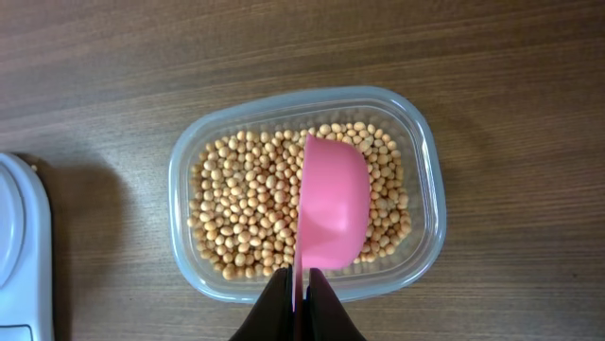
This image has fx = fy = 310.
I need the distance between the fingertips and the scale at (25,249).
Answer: 0.292 meters
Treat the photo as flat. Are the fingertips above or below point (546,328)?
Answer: above
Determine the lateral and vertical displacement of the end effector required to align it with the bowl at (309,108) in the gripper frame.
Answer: right: 0.006 meters / up: 0.028 meters
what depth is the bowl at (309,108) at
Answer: 0.185 meters
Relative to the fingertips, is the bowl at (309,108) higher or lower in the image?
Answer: higher
